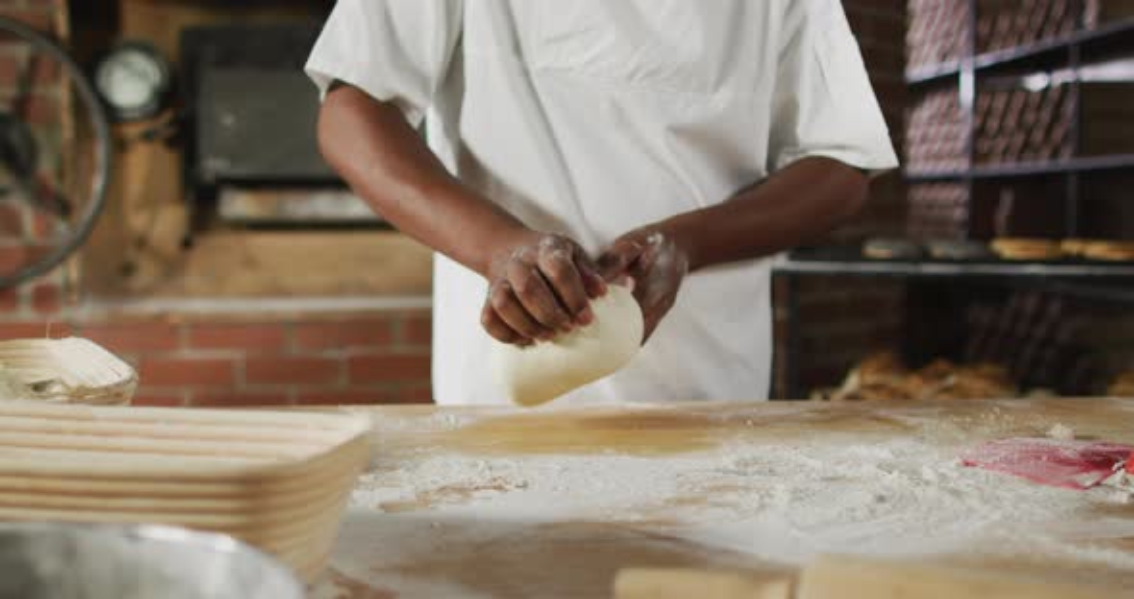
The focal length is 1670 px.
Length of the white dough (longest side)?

0.20 m

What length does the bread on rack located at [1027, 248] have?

0.14 m

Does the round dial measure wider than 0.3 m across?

No

